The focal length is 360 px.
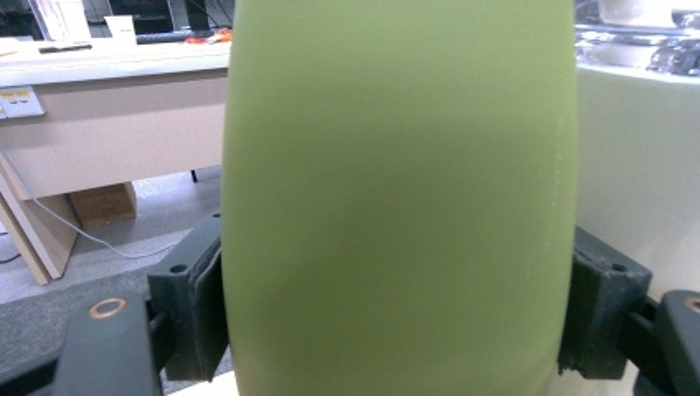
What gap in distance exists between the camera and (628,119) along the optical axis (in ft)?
0.257

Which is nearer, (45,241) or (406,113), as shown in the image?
(406,113)

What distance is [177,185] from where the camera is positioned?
190.2 cm

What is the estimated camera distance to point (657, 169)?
0.078 metres

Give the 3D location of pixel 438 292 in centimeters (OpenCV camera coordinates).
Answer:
(1.5, 1.6, 5.9)

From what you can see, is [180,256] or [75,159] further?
[75,159]

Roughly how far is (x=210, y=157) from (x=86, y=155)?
0.390 metres

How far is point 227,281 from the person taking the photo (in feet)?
0.225

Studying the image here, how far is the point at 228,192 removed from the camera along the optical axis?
6.3 cm

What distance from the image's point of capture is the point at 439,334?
6.1 cm

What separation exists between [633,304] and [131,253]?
165.4 centimetres

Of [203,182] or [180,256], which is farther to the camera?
[203,182]

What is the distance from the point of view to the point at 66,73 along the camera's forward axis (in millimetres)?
1030

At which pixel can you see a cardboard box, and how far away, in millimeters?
(101,203), 1558 millimeters

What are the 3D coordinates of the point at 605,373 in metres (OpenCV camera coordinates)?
(0.053, 0.036, 0.073)

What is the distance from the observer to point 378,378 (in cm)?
6.3

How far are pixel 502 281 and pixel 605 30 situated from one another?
0.065 meters

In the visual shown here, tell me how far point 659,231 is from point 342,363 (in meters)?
0.079
